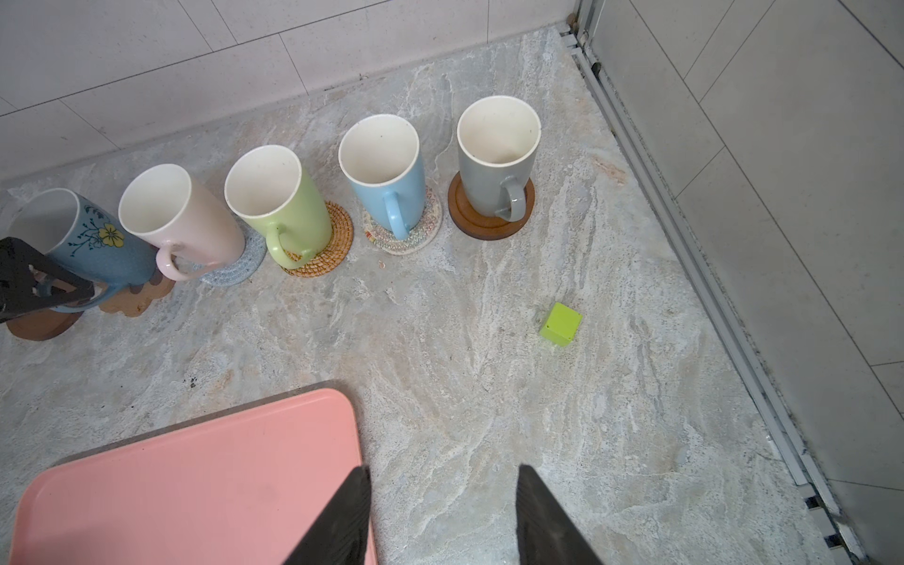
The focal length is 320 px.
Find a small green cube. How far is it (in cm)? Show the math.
Pixel: (561, 326)
Edges: (552, 342), (570, 308)
Size in the image = √((570 - 552)² + (342 - 308)²) = 38 px
Real size ≈ 3.8 cm
Distance from the camera = focal length · real size / size in the image = 320 · 3.8 / 38 = 32.0 cm
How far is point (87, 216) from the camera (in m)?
0.346
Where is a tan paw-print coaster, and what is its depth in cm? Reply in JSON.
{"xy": [132, 303], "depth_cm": 42.6}
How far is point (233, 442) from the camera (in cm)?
35.5
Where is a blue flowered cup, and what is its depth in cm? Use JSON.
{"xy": [93, 245], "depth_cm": 35.5}
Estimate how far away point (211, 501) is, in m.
0.339
